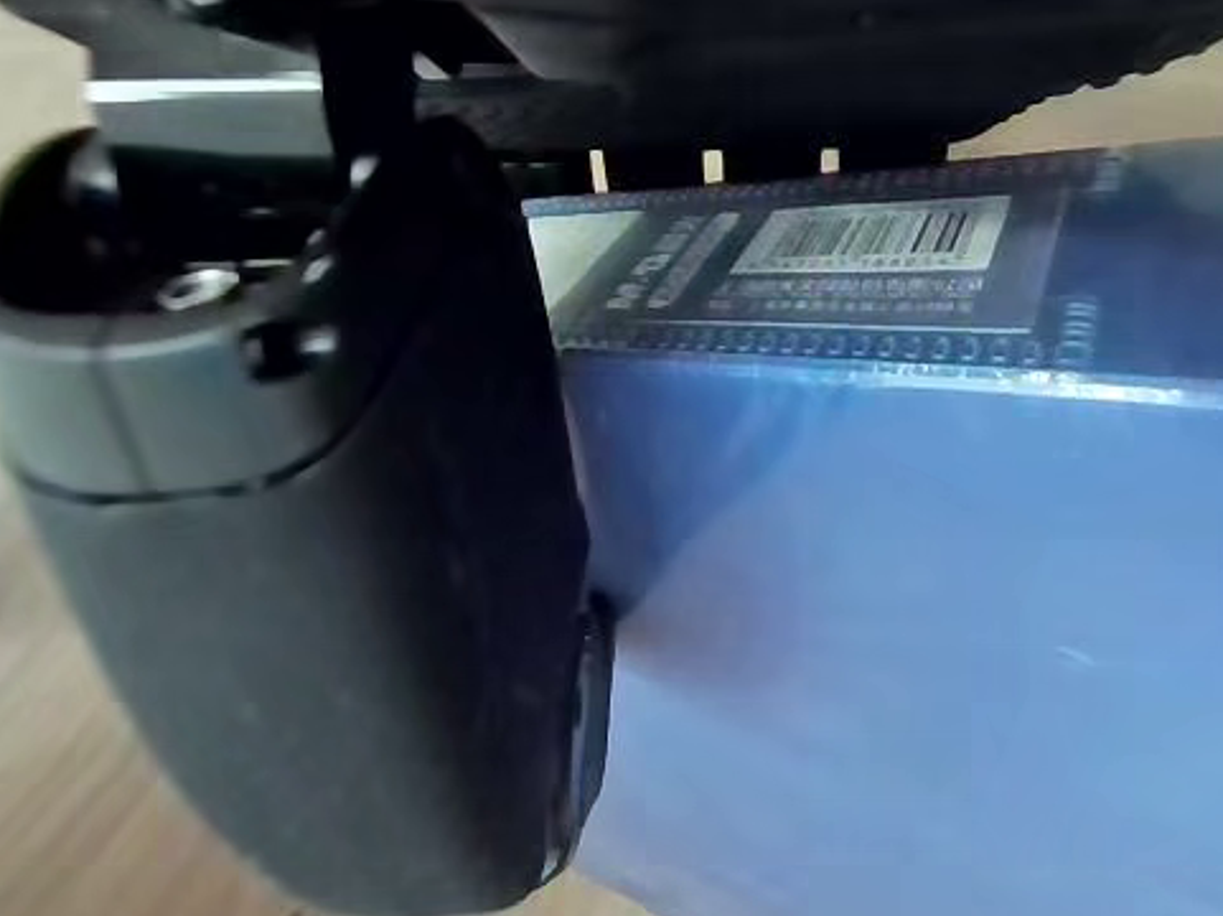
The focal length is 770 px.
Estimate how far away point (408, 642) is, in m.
0.06
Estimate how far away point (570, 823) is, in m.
0.09
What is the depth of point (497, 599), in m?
0.07
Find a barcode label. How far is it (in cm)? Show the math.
Position in the image: (914, 235)
Endpoints: (755, 237), (999, 233)
Span in pixels = √((999 - 755)² + (237 - 233)²) = 244 px
Real span ≈ 2.6 cm
Distance = focal length · real span / span in pixels = 770 · 2.6 / 244 = 8.2 cm
